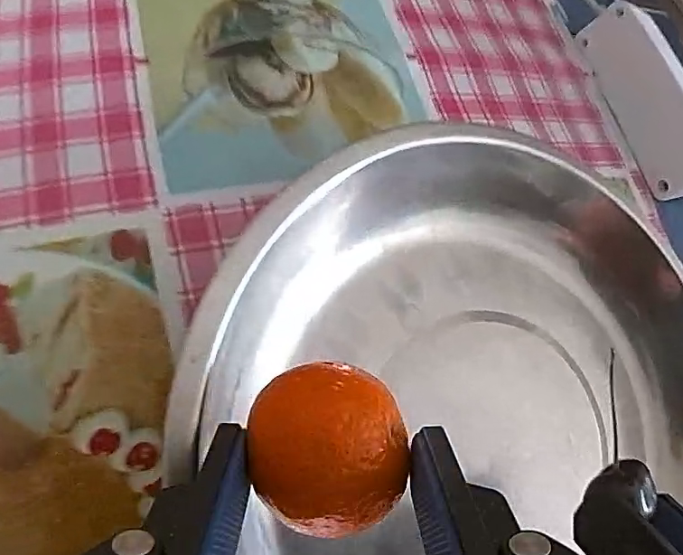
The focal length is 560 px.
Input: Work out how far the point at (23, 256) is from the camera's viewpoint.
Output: Roughly 15.0 centimetres.
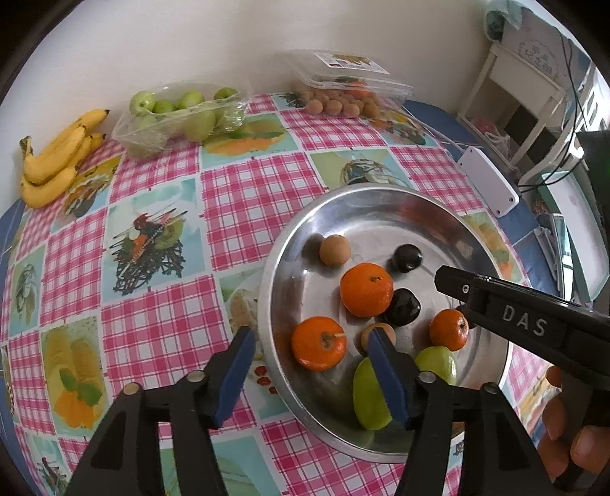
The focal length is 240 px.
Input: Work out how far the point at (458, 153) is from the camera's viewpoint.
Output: Roughly 32.3 centimetres.
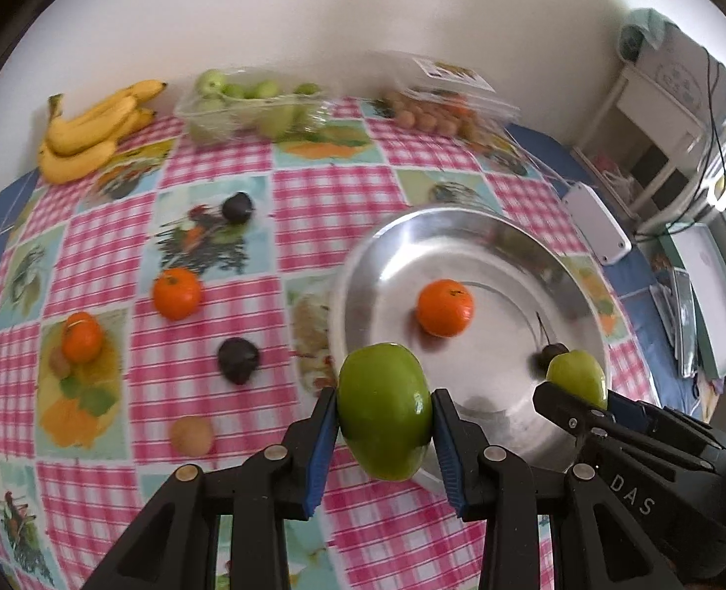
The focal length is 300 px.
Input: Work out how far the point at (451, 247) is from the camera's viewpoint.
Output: Roughly 25.8 centimetres.
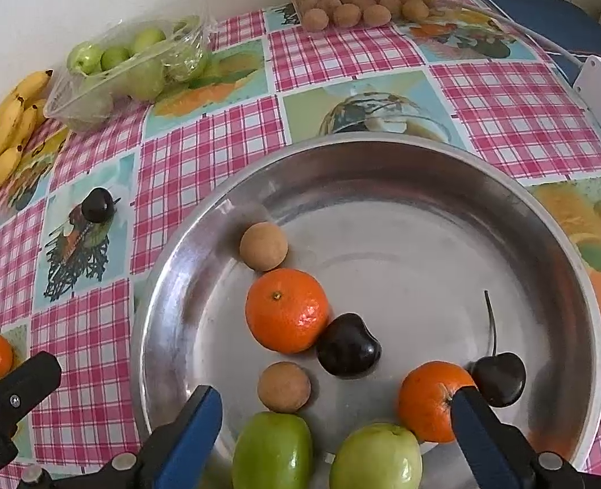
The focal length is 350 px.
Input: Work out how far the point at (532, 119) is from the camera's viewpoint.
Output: Roughly 21.4 centimetres.
